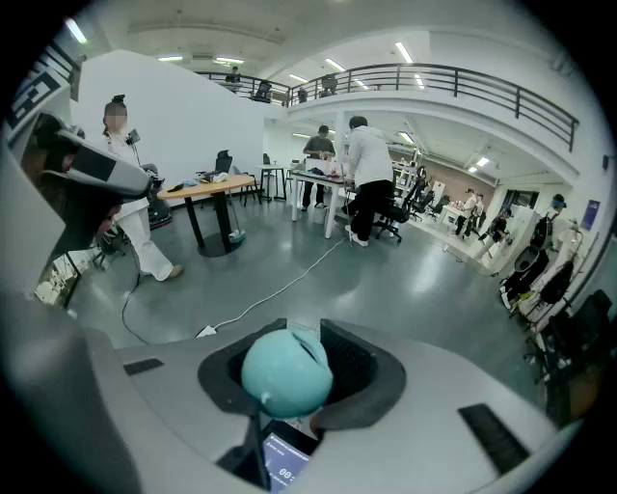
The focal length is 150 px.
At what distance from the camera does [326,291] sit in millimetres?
1191

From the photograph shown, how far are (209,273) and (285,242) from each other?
0.903m

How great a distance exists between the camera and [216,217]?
2.248 m

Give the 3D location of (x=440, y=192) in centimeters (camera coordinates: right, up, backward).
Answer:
(448.9, 189.4, -378.7)

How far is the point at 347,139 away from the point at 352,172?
8.683 feet

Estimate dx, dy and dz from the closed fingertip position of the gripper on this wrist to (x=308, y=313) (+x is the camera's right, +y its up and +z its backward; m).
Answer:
(0.011, -0.421, -0.901)

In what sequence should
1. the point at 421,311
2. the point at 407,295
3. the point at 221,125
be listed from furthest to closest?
the point at 221,125, the point at 407,295, the point at 421,311

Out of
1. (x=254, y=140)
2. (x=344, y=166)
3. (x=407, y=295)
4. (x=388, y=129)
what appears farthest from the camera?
(x=388, y=129)

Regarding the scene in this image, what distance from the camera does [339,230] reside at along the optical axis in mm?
2167

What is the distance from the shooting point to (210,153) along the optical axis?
232.2 centimetres

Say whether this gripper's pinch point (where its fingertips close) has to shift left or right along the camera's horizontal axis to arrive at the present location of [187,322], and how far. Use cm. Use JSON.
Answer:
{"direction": "left", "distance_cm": 85.3}

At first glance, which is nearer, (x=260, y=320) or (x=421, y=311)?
(x=260, y=320)

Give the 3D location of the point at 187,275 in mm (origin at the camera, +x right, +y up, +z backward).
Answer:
(-1152, -262, -1144)

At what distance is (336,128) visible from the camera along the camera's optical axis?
9.971ft

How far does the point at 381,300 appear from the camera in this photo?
114.7cm

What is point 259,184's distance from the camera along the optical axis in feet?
10.198

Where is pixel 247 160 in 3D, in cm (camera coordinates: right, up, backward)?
(-135.4, 193.6, -280.9)

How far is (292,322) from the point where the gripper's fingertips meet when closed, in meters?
0.948

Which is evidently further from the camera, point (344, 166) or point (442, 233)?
point (442, 233)

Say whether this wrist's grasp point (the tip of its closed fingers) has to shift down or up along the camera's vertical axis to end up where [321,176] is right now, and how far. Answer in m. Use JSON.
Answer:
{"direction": "up", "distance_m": 0.956}

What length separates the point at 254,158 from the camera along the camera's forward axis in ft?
9.453

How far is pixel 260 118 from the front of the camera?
248.4cm

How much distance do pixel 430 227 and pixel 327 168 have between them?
10.283ft

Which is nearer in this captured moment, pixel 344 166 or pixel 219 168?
pixel 344 166

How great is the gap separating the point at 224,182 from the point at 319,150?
165.9cm

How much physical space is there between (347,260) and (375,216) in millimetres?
1327

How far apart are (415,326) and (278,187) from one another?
388.2 centimetres
